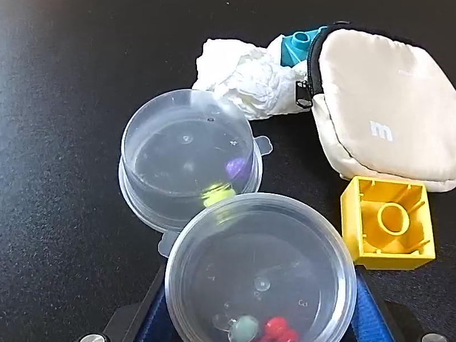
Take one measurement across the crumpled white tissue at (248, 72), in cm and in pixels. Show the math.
Physical size: about 3.4 cm
Edges: (247, 42), (251, 120)
Size in the image = sqrt((251 - 247)^2 + (120 - 42)^2) = 78 px
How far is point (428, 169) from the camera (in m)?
0.133
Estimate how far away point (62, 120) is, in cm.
15.0
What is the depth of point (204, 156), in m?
0.124
